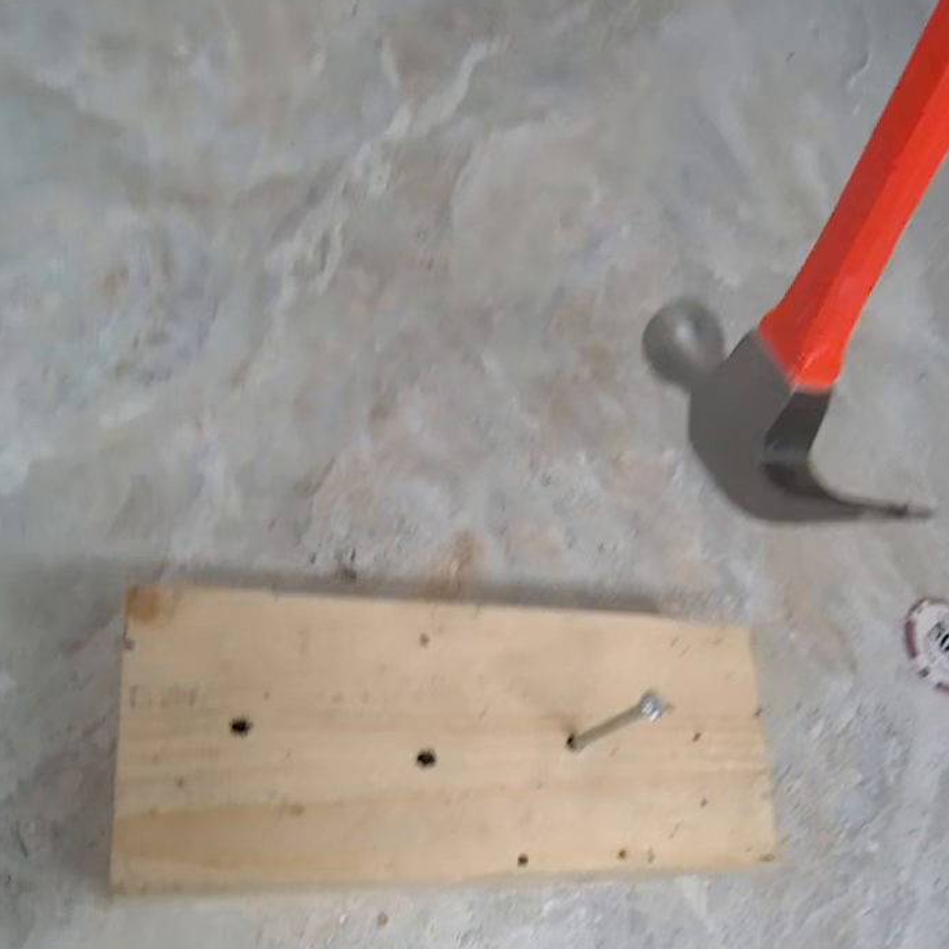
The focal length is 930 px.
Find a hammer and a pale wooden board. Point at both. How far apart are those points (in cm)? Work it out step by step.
Hammer: at (762, 396), depth ≈ 22.9 cm
Pale wooden board: at (310, 801), depth ≈ 24.9 cm
Difference in the image plane ≈ 15.1 cm
Depth difference = 24.9 - 22.9 = 2.0 cm
Total distance = √(difference in the image plane² + depth difference²) = √(15.1² + 2.0²) = 15.2 cm
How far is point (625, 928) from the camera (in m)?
0.310
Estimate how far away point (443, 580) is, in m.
0.324
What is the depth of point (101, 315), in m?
0.309
